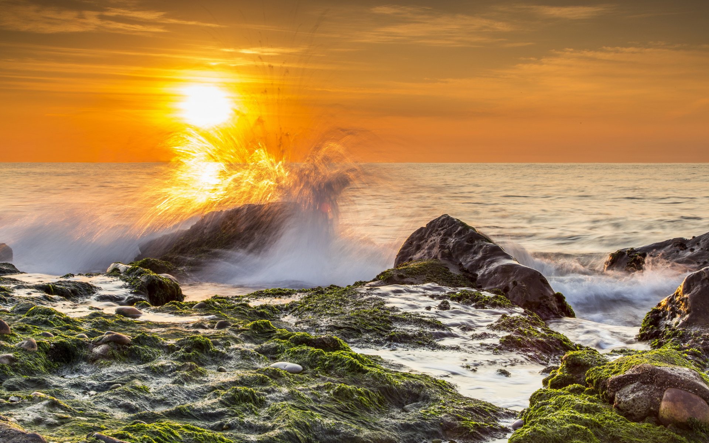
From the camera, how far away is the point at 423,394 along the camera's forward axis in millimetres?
3654

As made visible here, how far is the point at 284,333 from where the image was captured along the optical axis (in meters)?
4.60

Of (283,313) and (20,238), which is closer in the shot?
(283,313)

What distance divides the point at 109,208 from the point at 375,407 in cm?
1375

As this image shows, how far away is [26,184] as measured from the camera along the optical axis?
40.2 metres

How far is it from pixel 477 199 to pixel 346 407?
30483 mm

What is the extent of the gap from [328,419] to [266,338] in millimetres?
1584

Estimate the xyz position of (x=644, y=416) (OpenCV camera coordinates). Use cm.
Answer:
(166, 112, 309)

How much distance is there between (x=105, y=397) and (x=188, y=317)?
2.23 meters

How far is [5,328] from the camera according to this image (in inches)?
149

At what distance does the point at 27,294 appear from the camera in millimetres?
5648

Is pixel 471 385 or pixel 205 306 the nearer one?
pixel 471 385

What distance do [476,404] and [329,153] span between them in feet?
33.1

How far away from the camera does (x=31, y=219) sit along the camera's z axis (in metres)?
14.8

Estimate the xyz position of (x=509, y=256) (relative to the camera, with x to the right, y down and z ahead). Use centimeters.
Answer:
(245, 56, 852)

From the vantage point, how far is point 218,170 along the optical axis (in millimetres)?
14711

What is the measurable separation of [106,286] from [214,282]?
146 inches

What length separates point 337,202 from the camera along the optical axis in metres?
12.9

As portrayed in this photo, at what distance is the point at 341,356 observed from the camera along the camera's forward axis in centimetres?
399

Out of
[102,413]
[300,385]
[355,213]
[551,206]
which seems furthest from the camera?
[551,206]

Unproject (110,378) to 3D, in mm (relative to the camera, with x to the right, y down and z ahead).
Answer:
(-1495, 962, 3312)

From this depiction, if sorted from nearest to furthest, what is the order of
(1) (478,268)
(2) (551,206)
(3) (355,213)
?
1. (1) (478,268)
2. (3) (355,213)
3. (2) (551,206)

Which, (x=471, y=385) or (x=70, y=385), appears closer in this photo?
(x=70, y=385)
